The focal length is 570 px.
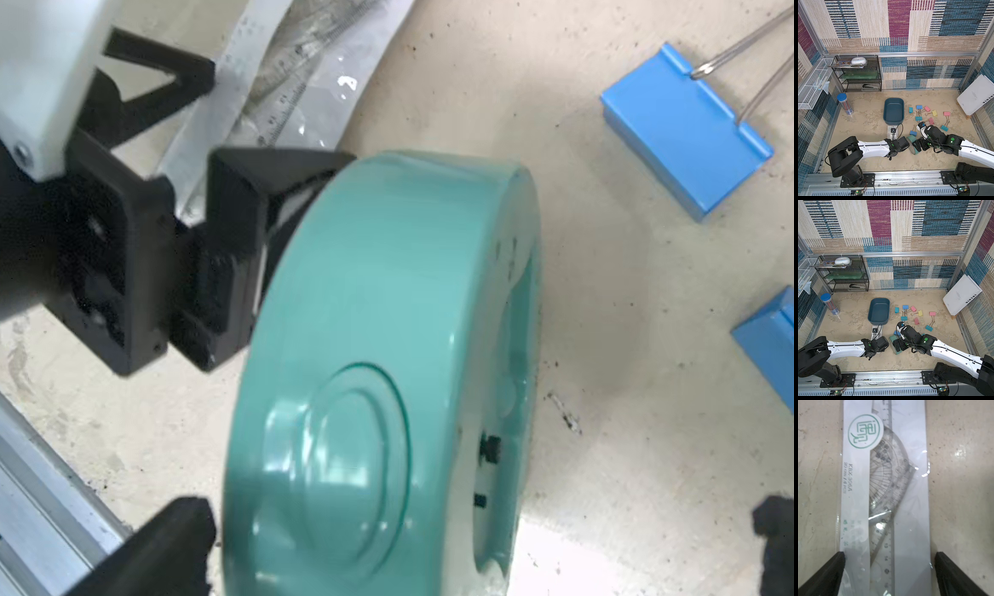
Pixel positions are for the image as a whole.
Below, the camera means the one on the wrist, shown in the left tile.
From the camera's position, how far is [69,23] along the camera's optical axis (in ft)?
0.468

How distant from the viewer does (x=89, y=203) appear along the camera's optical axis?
0.164 meters

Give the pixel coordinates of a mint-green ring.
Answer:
[375,411]

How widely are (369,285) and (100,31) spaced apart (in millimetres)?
98

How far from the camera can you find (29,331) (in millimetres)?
310

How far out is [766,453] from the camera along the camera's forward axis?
0.595ft

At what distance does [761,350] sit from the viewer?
0.172m

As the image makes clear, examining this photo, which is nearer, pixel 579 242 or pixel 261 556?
pixel 261 556

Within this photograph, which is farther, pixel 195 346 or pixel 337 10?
pixel 337 10

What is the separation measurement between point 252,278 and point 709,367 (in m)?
0.152

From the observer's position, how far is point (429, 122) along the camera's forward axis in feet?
0.755

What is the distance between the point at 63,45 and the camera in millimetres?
144

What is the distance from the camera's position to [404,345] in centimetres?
9.6

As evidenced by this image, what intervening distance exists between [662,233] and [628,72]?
5.9 cm

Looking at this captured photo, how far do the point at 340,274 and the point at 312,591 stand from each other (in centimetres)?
4.6

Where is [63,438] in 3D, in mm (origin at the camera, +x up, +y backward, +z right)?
(-56, -298, -148)

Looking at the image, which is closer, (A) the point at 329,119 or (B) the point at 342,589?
(B) the point at 342,589

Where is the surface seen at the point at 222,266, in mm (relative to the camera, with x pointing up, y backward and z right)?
(10, -178, -49)
